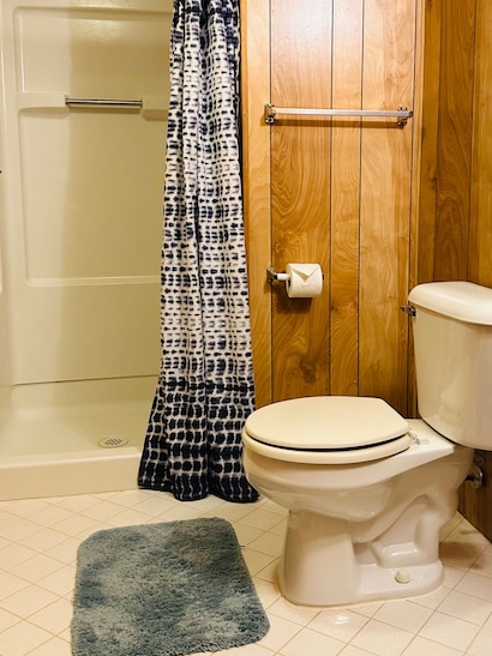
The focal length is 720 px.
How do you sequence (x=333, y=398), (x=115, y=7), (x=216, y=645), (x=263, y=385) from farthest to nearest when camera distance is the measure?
(x=115, y=7) > (x=263, y=385) > (x=333, y=398) > (x=216, y=645)

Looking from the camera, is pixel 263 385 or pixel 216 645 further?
pixel 263 385

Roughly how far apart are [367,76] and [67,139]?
4.54ft

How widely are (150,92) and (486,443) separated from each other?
2086 millimetres

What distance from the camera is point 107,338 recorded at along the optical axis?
3142 millimetres

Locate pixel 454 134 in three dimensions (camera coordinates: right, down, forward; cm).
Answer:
(63, -58, 211)

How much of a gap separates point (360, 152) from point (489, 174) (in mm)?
483

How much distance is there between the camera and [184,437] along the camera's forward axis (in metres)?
2.38

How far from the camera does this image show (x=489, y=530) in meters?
2.06

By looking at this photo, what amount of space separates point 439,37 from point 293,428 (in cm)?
132

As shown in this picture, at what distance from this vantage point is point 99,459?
243 cm

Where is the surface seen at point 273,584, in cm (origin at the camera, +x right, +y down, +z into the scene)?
(7, 65, 189)

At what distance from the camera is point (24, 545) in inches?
83.7

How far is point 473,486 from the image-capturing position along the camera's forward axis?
2.11 metres

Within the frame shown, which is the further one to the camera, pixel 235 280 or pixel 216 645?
pixel 235 280

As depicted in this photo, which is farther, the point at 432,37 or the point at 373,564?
the point at 432,37

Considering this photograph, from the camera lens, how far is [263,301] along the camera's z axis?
2318 millimetres

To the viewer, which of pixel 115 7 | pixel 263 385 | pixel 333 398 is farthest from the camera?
pixel 115 7

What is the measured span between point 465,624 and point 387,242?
1158mm

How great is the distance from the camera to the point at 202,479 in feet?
7.86

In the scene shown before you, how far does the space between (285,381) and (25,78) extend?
5.52 feet

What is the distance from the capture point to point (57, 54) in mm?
2936

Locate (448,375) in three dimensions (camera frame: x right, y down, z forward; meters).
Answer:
(0.50, 0.12, 1.77)
